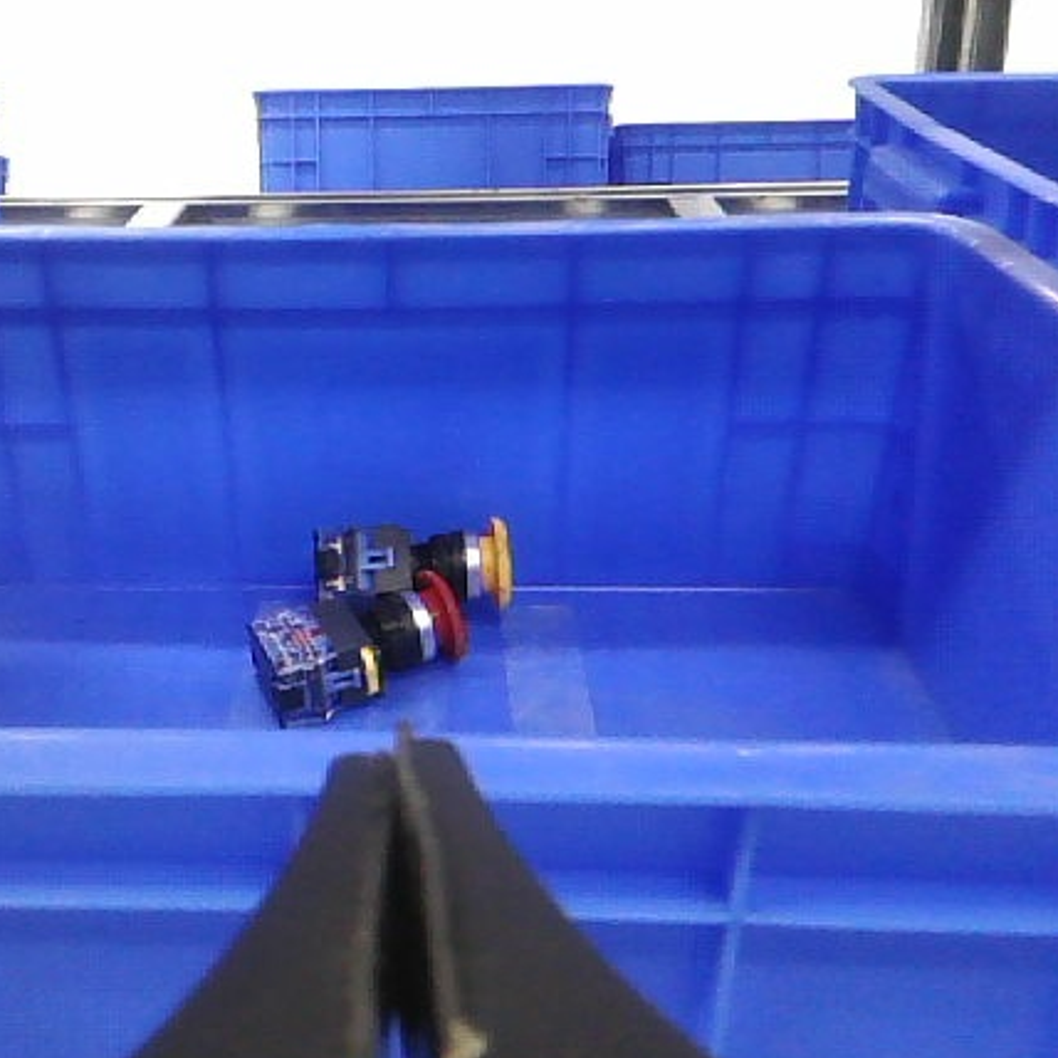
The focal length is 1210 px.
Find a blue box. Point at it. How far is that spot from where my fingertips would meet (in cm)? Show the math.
Where the fingertips would meet: pixel (397, 836), depth ≈ 11.7 cm
Blue box: pixel (520, 137), depth ≈ 128.5 cm
Ahead = object depth - fingertip depth = 128.5 - 11.7 = 116.8 cm
Right of the fingertips ≈ 13.7 cm
Down from the fingertips ≈ -42.4 cm
Total distance = sqrt(ahead^2 + right^2 + down^2) = sqrt(116.8^2 + 13.7^2 + (-42.4)^2) = 125.0 cm
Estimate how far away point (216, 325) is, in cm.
46.2
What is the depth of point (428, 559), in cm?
47.3
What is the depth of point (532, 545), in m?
0.50
